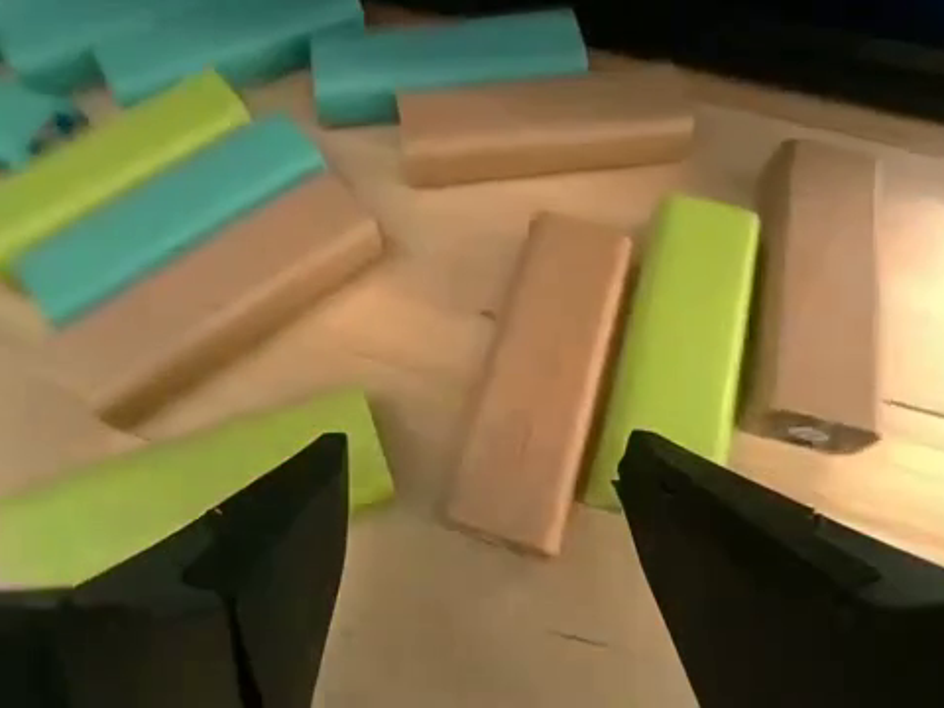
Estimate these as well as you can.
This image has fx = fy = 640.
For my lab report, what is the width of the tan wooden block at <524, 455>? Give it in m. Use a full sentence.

The real-world width of the tan wooden block at <524, 455> is close to 0.023 metres.

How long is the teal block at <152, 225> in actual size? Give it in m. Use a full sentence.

The maximum extent of the teal block at <152, 225> is roughly 0.074 metres.

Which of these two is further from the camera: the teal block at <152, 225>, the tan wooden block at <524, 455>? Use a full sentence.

In terms of distance to the camera, between the teal block at <152, 225> and the tan wooden block at <524, 455> the larger belongs to the teal block.

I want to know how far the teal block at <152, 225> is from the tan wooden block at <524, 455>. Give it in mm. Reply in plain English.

Straight-line distance, the teal block at <152, 225> to the tan wooden block at <524, 455>: 101 millimetres.

